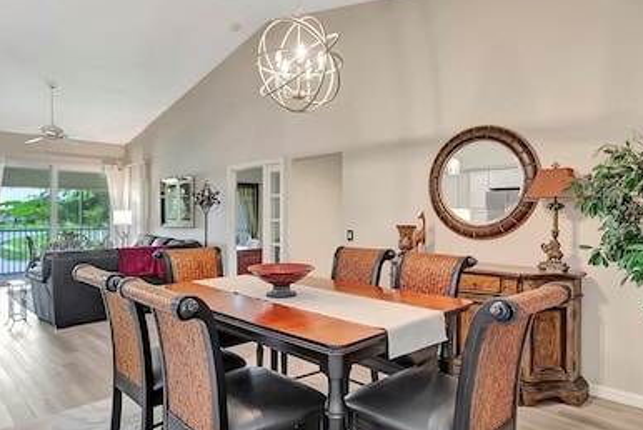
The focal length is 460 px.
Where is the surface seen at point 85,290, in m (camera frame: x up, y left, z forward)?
(-0.86, 2.67, 5.08)

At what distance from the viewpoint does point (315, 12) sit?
5177 mm

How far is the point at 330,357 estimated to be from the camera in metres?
1.54

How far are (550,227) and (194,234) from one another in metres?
5.34

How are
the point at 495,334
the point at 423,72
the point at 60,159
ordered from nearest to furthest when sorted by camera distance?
1. the point at 495,334
2. the point at 423,72
3. the point at 60,159

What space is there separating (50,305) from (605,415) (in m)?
5.24

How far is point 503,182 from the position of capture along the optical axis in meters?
3.75

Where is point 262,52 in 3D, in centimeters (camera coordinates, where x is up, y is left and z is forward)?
(90, 33, 254)

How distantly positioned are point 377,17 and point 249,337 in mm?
3762

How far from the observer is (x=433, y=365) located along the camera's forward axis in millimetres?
2414

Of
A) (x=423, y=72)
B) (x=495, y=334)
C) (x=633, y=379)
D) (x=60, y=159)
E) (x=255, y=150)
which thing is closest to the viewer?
(x=495, y=334)

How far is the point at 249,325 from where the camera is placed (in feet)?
5.91

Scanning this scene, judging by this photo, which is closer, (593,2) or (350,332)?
(350,332)

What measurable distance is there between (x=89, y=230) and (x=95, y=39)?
5.03 meters

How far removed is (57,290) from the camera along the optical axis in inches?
193

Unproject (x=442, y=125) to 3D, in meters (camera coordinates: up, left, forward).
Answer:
(0.79, -1.07, 4.13)

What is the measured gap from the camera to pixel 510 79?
3.72 metres

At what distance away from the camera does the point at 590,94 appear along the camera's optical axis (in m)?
3.36

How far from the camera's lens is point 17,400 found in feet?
10.2

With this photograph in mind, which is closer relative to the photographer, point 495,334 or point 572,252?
point 495,334

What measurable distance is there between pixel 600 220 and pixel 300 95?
232 centimetres

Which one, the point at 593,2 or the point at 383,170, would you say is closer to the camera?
the point at 593,2

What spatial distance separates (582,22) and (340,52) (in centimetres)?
235
